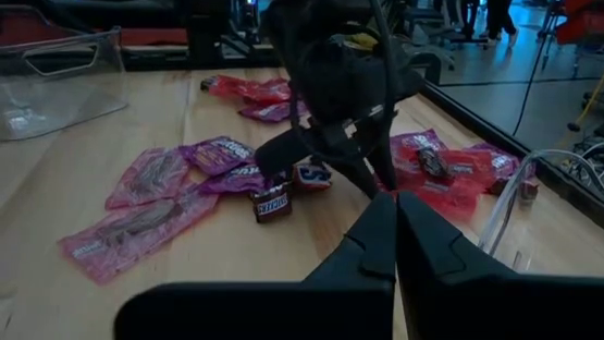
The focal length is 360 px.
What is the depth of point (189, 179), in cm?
35.6
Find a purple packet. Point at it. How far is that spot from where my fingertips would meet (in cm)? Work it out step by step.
Where the fingertips would meet: pixel (386, 206), depth ≈ 10.9 cm
Purple packet: pixel (219, 154), depth ≈ 38.0 cm
Ahead = object depth - fingertip depth = 38.0 - 10.9 = 27.1 cm
Right of the fingertips ≈ -15.3 cm
Down from the fingertips ≈ -1.0 cm
Total distance = √(ahead² + right² + down²) = √(27.1² + (-15.3)² + (-1.0)²) = 31.1 cm
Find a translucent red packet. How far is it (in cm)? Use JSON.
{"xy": [150, 180], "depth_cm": 34.9}
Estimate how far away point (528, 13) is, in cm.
405.4
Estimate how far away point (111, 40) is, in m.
0.453
